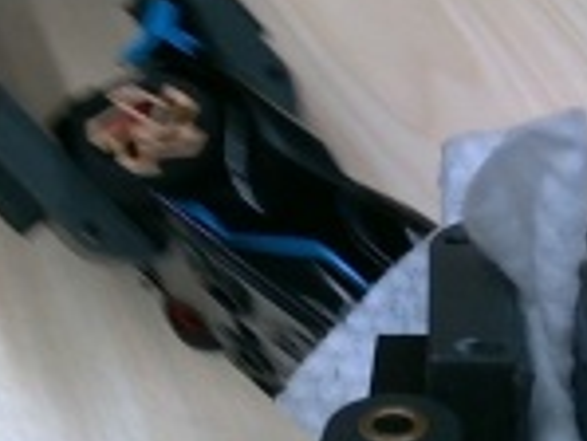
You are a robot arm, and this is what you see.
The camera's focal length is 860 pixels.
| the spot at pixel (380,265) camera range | 139 mm |
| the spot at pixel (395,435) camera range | 70 mm |
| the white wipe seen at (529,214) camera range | 87 mm |
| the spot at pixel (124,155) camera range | 142 mm |
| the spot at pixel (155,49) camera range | 153 mm |
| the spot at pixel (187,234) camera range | 146 mm |
